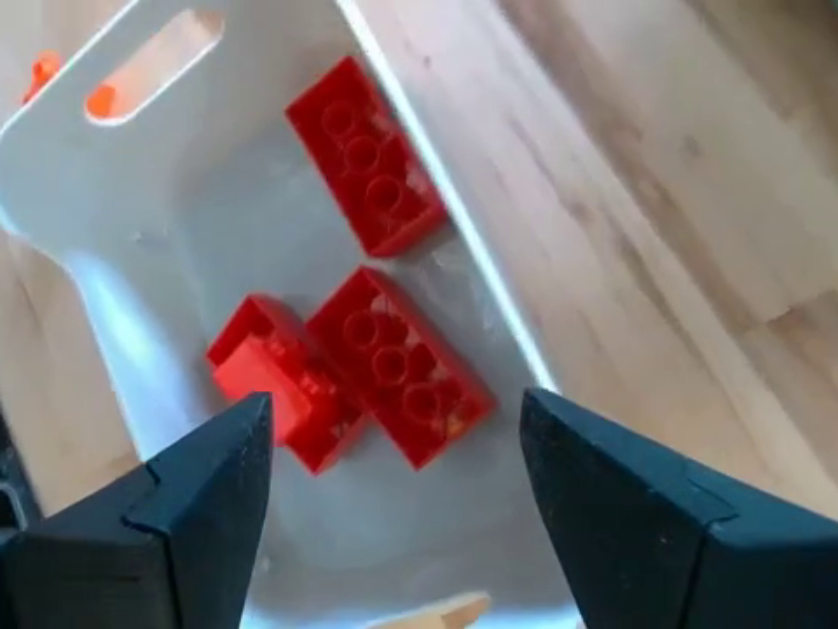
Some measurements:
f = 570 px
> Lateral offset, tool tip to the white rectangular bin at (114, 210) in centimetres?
Left 11 cm.
